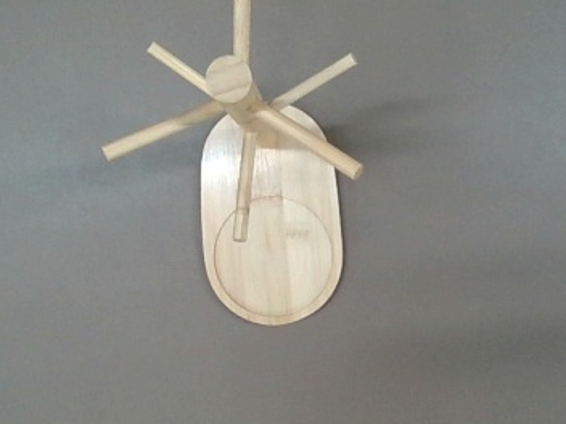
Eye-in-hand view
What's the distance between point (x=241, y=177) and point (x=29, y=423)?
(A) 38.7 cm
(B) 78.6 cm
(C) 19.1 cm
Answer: (A) 38.7 cm
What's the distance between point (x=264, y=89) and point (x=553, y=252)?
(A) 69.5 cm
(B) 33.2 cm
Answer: (B) 33.2 cm
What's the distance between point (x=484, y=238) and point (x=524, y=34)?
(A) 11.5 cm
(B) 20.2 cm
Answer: (B) 20.2 cm
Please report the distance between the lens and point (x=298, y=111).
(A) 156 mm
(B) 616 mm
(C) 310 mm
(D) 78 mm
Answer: (B) 616 mm
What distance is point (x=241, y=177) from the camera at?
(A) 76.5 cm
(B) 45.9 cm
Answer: (B) 45.9 cm
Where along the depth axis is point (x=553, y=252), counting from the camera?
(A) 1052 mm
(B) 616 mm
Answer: (B) 616 mm
